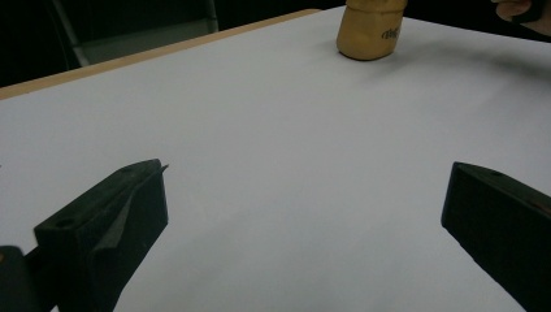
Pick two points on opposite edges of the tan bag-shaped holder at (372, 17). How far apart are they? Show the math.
Actual size ≈ 7.6 cm
Opposite edges: (339, 29), (399, 29)
Size in pixels = 399 - 339 = 60 px
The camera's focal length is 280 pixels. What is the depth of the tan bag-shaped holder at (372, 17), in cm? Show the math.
Distance = focal length * actual size / size in pixels = 280 * 7.6 / 60 = 35.5 cm
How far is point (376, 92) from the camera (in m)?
0.309
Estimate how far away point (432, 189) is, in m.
0.200
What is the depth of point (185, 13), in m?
1.596
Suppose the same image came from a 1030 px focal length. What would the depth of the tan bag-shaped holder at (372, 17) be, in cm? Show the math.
Distance = focal length * actual size / size in pixels = 1030 * 7.6 / 60 = 130.5 cm
